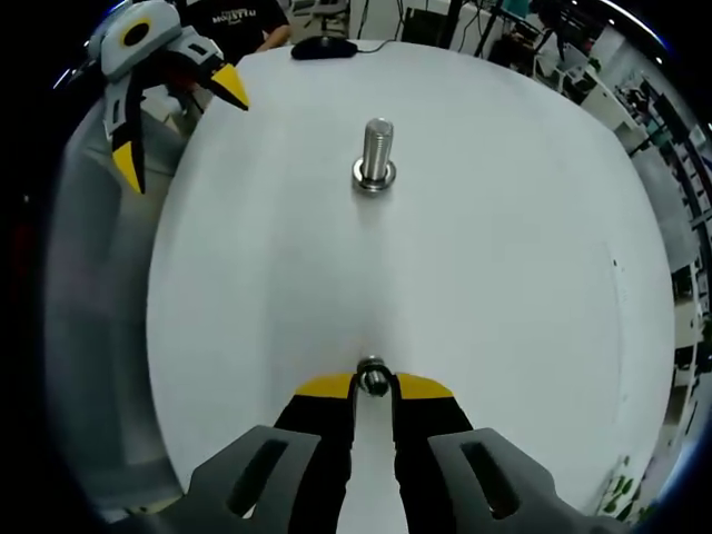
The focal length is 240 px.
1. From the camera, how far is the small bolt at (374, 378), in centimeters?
12.2 cm
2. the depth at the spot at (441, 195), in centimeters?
19.4 cm
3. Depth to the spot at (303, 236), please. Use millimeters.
177 mm
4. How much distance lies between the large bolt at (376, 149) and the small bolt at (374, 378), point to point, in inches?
5.6 in
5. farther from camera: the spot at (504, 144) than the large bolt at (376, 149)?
yes
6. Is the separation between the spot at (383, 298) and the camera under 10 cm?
no
